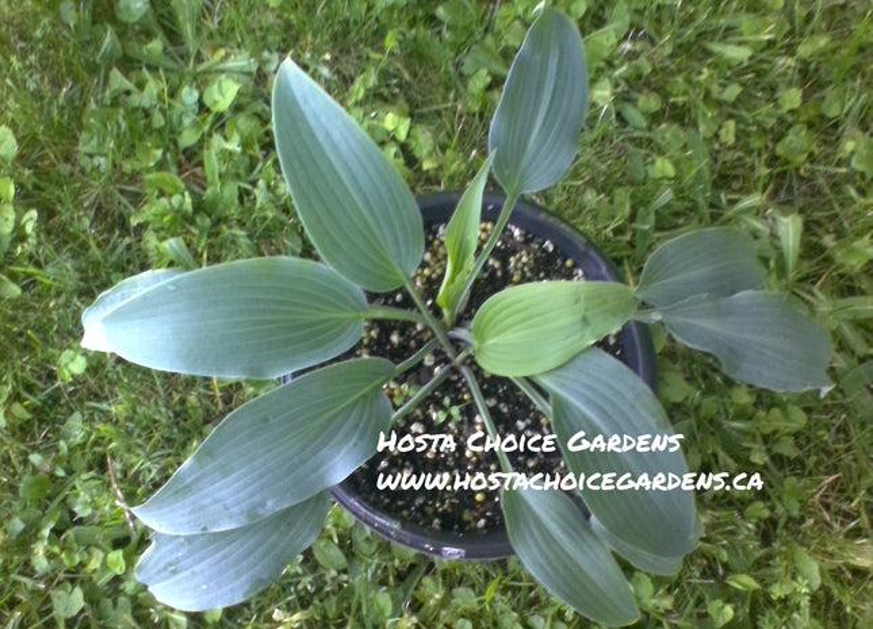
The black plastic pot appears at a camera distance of 70.7 cm.
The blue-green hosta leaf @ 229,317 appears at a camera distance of 57.5 cm.
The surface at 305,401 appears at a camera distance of 59.6 cm.
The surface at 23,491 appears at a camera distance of 78.1 cm.
